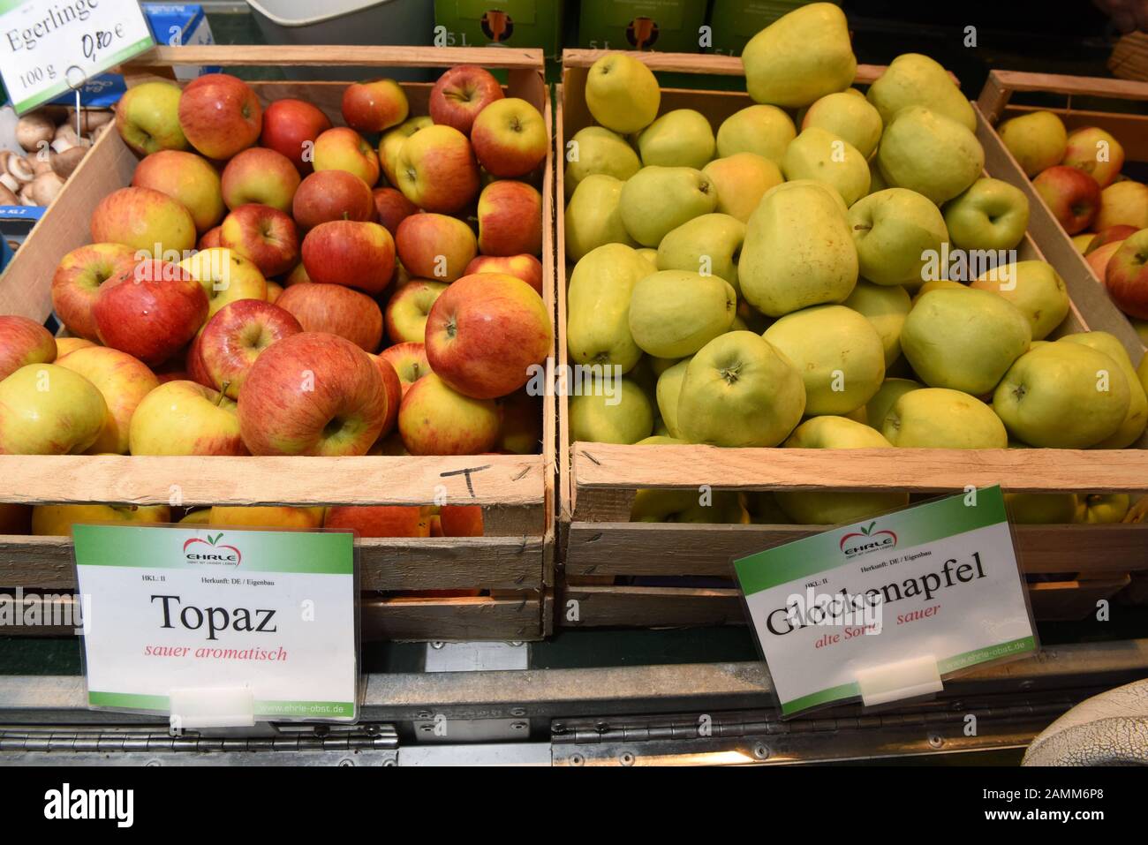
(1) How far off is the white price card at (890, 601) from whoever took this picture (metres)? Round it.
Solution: About 0.45m.
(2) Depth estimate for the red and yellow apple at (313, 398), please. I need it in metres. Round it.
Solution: About 0.46m.
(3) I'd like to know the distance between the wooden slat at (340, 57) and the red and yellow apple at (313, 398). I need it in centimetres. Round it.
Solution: About 38cm.
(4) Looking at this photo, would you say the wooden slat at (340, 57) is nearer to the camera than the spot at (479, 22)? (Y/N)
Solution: Y.
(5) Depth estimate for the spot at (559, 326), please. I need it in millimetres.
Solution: About 548mm.
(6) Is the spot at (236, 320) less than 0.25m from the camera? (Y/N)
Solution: N.
